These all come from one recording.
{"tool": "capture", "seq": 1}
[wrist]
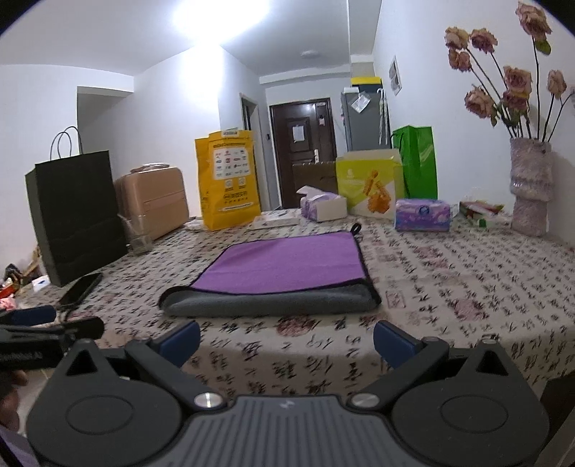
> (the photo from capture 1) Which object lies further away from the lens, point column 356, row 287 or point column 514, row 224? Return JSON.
{"estimate": "point column 514, row 224"}
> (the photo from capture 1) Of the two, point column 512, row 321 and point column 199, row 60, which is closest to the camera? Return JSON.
{"estimate": "point column 512, row 321"}
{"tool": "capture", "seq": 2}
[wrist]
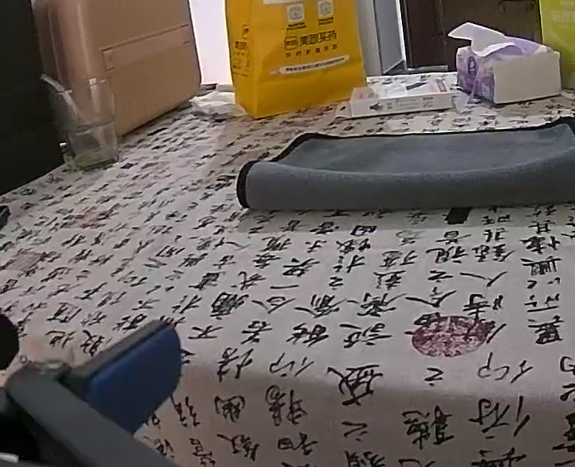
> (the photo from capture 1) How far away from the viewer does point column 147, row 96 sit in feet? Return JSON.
{"estimate_ft": 9.0}
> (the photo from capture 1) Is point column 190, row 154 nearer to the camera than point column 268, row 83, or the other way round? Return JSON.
{"estimate": "point column 190, row 154"}
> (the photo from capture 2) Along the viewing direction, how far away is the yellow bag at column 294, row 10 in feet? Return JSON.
{"estimate_ft": 2.6}
